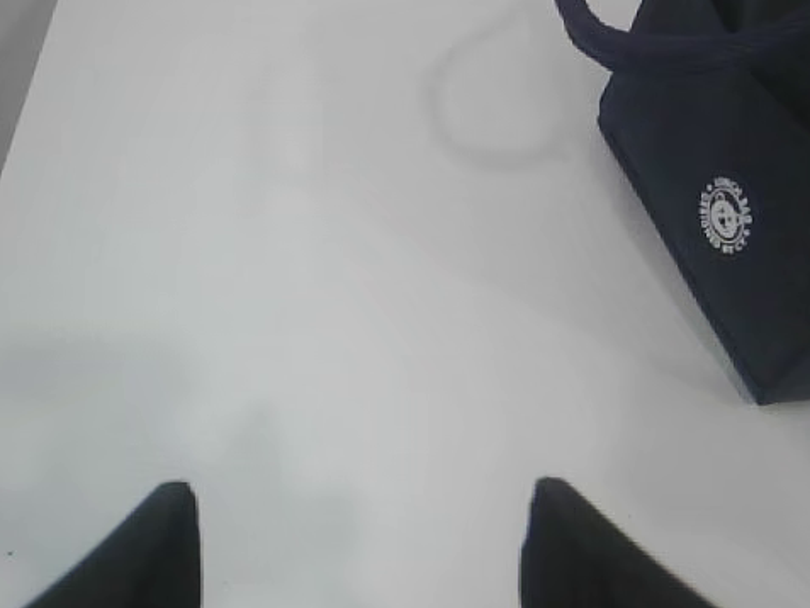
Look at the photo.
Suppose a sheet of paper hides the photo's left half. Would most of the round white logo near (725,218) be hidden?
A. yes
B. no
Answer: B.
With x increasing rightward, is the step dx from the image centre to the bag near (744,99) positive?
A. no
B. yes
Answer: B.
To move the bag near (744,99) to the centre of the picture, should it be slid right or left?
A. right
B. left
Answer: B.
Where, right or left, would the round white logo near (725,218) be in a left-right mirrored copy of the picture?
A. left
B. right
Answer: A.
